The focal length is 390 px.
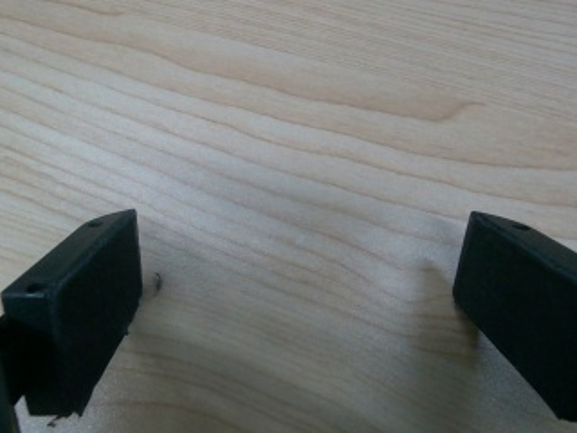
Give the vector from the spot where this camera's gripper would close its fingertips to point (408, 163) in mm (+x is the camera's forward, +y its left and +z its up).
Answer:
(12, -37, 23)

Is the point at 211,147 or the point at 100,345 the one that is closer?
the point at 100,345

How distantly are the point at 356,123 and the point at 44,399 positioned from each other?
0.366 ft

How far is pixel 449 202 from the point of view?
0.12 meters

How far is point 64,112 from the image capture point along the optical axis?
0.13 metres

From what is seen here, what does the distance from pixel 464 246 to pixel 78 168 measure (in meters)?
0.11

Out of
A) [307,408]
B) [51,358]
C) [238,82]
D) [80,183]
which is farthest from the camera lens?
[238,82]

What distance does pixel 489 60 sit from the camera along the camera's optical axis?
14.8 centimetres

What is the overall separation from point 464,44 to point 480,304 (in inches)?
4.29

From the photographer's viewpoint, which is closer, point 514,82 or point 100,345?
point 100,345

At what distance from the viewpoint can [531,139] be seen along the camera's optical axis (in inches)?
5.18

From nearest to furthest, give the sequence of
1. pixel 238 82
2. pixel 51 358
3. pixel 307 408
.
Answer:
pixel 51 358 → pixel 307 408 → pixel 238 82

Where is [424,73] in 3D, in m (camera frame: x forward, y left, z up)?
(0.144, -0.048, 0.051)

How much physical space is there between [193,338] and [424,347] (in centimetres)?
5.7

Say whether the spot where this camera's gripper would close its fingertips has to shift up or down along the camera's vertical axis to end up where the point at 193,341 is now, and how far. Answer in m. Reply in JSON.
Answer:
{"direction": "down", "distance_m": 0.025}

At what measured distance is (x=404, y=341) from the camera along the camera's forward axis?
9.9 cm

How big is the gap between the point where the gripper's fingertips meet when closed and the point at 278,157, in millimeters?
27

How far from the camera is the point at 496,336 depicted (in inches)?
3.23

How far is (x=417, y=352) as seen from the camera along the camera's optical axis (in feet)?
0.32

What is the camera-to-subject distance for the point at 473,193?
12.1cm

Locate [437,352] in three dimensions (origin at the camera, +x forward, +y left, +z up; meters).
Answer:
(0.099, -0.036, -0.033)

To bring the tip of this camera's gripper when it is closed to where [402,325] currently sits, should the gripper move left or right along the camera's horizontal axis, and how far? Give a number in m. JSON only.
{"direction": "right", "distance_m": 0.028}

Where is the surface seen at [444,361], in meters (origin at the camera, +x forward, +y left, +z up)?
(0.098, -0.038, -0.035)

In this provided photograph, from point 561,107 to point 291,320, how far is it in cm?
11.8

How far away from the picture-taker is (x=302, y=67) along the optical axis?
142mm

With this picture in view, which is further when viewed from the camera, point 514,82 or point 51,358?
point 514,82
